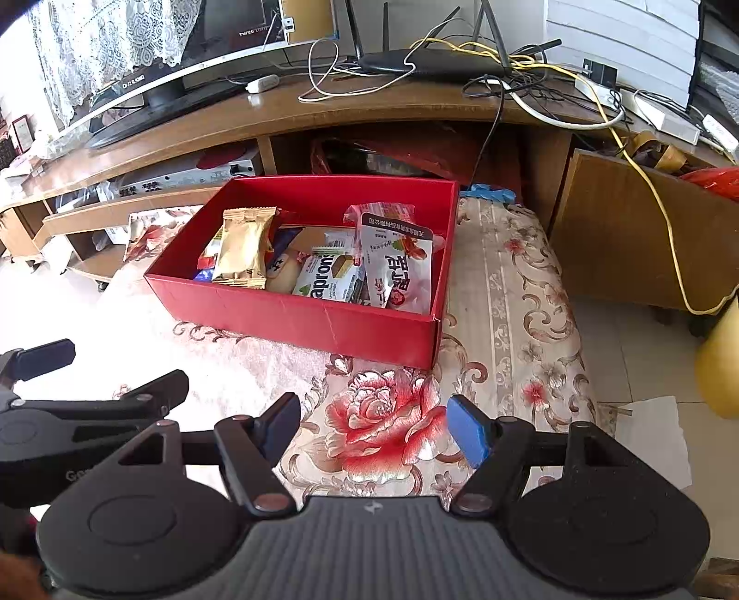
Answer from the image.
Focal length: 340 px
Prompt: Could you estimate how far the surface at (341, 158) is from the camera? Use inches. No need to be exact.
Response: From where the picture was taken, the surface at (341, 158) is about 19 inches away.

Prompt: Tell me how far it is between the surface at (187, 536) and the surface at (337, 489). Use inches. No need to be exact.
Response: A string stretched from the surface at (187, 536) to the surface at (337, 489) would measure 8 inches.

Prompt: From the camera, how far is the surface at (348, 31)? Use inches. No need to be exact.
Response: From where the picture was taken, the surface at (348, 31) is about 22 inches away.

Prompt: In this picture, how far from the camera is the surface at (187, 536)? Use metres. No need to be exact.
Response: From where the picture was taken, the surface at (187, 536) is about 0.04 metres away.

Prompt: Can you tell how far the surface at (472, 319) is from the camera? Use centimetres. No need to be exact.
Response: Along the camera's viewing axis, the surface at (472, 319) is 31 centimetres out.

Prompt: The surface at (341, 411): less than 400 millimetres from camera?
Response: yes

